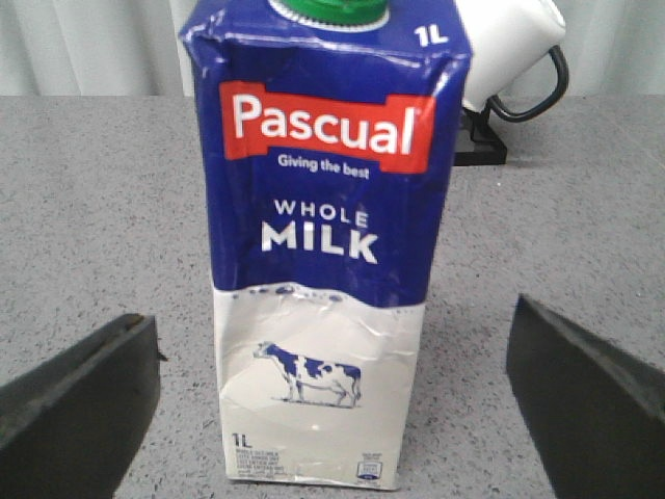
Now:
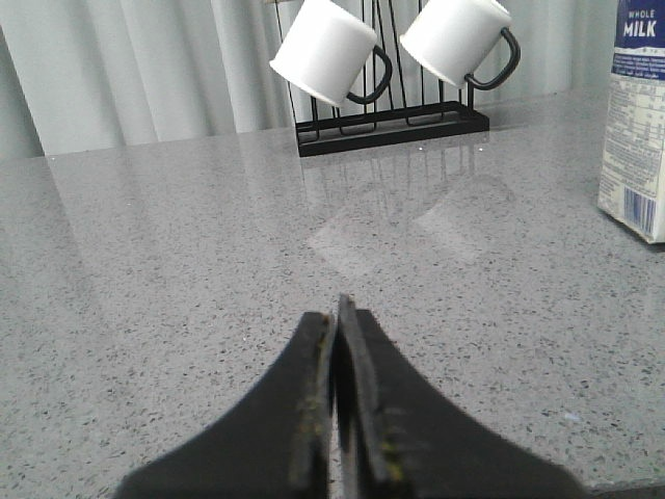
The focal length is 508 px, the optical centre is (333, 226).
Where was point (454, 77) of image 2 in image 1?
[477, 102]
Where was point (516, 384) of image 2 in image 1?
out of view
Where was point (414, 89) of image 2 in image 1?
hidden
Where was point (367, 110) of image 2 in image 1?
hidden
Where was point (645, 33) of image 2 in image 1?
out of view
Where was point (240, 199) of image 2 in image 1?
[168, 255]
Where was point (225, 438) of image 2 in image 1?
on the gripper
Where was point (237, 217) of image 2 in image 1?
[156, 304]
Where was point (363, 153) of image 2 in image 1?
hidden
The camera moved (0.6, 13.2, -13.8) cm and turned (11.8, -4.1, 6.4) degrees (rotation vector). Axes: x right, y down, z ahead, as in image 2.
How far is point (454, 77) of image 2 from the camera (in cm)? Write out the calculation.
In image 1: (477, 102)
Lens distortion: small
Without the rotation = (477, 102) rotated by (-11.8, 4.1, -6.4) degrees = (503, 190)
Parallax in y = 190 - 77 = 113 px
Pixels from centre = 190 - 226 = -36 px
Depth = (focal length * move down - pixels from centre * move ahead) / parallax = (508 * 13.2 - (-36) * (-13.8)) / 113 = (6705.6 - 496.8) / 113 = 6208.8 / 113 = 54.9 cm
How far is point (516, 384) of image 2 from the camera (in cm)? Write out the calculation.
In image 1: out of view, so can't triangulate
Estimated depth ≈ 22.1 cm
